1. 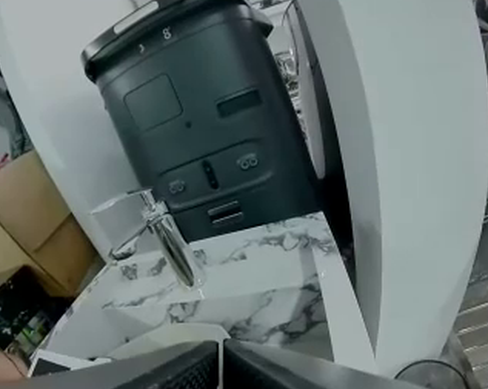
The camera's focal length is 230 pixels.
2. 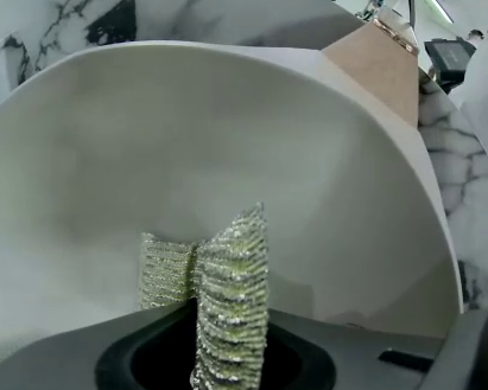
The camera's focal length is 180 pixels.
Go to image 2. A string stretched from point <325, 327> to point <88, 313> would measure 5.9 inches.
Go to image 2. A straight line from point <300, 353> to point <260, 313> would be 0.9 inches long.
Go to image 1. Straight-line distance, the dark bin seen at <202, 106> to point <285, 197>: 14.0 inches.
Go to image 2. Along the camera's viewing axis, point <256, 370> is 2.2 inches out.
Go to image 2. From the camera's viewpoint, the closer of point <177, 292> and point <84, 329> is point <84, 329>.
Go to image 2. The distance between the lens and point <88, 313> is 3.2 inches.
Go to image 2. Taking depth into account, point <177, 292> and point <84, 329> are 2.3 inches apart.
